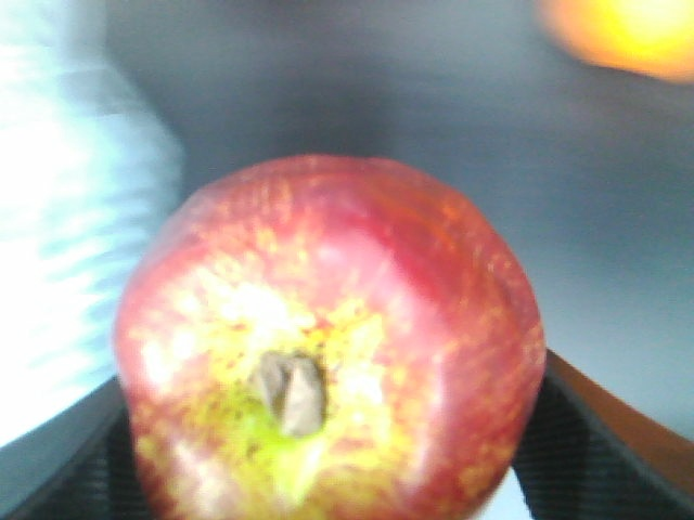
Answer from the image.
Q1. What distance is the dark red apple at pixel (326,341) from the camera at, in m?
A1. 0.083 m

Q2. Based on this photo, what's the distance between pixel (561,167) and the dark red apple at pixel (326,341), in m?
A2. 0.276 m

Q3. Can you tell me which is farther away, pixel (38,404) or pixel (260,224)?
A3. Pixel (38,404)

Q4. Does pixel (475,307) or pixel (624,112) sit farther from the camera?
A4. Pixel (624,112)

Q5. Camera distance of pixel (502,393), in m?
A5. 0.086 m

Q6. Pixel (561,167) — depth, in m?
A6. 0.319 m

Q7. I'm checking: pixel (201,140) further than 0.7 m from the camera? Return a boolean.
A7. False

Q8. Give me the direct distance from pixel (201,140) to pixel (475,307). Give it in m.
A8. 0.302 m

